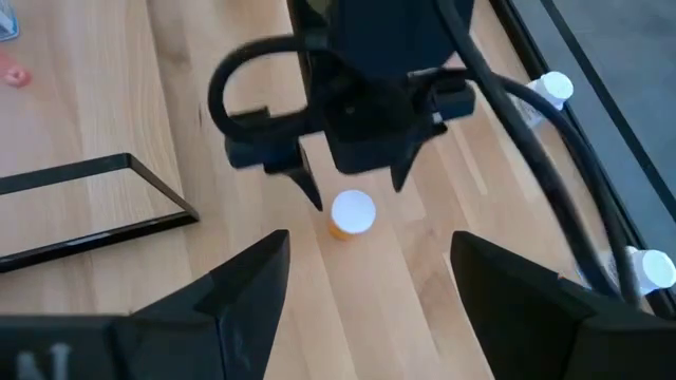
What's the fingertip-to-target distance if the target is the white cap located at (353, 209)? 23.7 cm
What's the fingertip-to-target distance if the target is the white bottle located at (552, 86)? 43.4 cm
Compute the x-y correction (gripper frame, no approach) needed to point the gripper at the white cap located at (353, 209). 0.4 cm to the right and 8.9 cm down
